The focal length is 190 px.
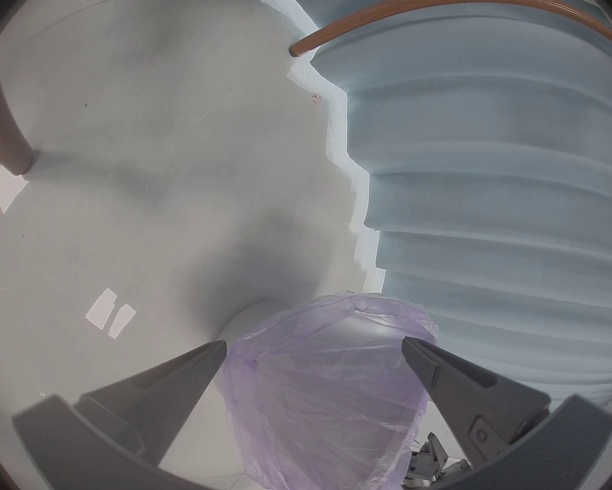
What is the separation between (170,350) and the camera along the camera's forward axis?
17.6cm

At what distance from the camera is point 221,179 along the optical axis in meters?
0.215

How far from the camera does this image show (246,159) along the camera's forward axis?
0.237m

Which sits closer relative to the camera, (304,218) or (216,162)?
(216,162)

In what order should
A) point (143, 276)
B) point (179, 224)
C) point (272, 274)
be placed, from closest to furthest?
point (143, 276)
point (179, 224)
point (272, 274)

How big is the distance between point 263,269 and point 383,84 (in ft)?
1.378

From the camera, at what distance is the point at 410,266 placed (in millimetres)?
515

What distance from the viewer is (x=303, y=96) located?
0.297m

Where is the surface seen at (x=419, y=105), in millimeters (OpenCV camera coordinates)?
(206, -260, 266)

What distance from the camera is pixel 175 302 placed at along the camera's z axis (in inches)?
7.35

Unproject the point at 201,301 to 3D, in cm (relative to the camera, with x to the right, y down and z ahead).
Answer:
(-13.2, 7.0, 21.4)

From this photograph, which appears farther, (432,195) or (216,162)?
(432,195)

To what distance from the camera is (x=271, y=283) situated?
1.000 ft

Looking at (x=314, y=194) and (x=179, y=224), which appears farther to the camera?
(x=314, y=194)

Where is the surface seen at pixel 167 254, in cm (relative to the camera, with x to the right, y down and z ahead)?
(-15.0, 0.9, 17.6)

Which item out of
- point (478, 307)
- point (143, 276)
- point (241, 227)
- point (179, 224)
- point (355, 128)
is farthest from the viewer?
point (478, 307)

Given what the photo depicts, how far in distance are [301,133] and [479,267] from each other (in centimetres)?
55.3

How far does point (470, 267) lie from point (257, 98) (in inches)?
24.26

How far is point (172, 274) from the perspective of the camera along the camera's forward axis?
182 millimetres

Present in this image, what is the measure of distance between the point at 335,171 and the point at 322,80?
0.659ft

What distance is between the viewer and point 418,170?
0.390m

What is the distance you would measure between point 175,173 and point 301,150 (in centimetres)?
21.6

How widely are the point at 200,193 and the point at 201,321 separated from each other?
15.9 cm
